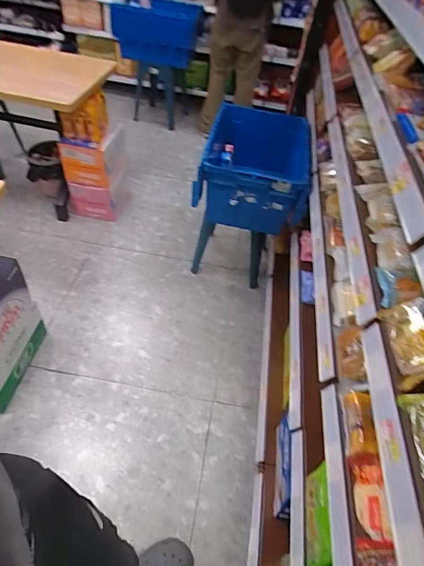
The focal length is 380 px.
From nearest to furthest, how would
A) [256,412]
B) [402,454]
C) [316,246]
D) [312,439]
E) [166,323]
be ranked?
[402,454]
[312,439]
[316,246]
[256,412]
[166,323]

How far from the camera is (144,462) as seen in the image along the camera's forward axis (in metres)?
1.424

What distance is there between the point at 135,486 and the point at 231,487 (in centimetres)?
35.5

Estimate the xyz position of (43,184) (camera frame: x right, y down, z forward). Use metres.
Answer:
(-1.029, -0.601, 2.321)

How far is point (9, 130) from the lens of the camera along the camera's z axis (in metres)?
2.423

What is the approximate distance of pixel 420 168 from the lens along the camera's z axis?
2.068 ft

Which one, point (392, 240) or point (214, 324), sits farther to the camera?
point (214, 324)

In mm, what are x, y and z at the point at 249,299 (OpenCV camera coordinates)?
(201, 88, 2034)

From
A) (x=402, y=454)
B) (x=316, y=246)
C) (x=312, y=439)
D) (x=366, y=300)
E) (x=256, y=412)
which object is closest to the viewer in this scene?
(x=402, y=454)

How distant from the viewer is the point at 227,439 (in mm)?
1523

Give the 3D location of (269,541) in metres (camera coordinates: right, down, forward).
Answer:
(0.170, 0.760, 1.118)

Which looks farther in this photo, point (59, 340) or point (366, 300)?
point (59, 340)

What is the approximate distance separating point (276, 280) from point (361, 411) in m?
1.306

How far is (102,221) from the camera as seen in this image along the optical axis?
2.373m

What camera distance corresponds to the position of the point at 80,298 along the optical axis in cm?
192.6

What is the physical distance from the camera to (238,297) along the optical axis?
6.759 ft

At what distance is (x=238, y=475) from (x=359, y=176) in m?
1.143

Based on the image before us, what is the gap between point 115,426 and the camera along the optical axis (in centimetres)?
151.2

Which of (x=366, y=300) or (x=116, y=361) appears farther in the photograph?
(x=116, y=361)

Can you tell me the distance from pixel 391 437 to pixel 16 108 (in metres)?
2.189

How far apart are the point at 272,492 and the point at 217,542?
0.994 feet

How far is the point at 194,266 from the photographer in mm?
2190

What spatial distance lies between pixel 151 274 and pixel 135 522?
3.921 ft
